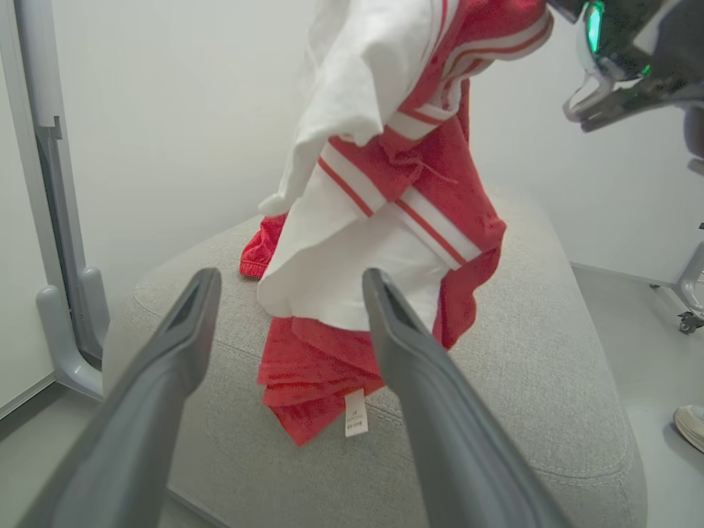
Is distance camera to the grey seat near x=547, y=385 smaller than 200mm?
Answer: Nope
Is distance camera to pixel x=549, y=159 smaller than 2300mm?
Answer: Yep
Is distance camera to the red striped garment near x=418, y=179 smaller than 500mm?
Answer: Yep
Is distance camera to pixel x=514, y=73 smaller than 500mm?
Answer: Nope
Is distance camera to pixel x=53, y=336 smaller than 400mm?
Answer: Nope
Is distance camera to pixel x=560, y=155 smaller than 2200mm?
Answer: Yep
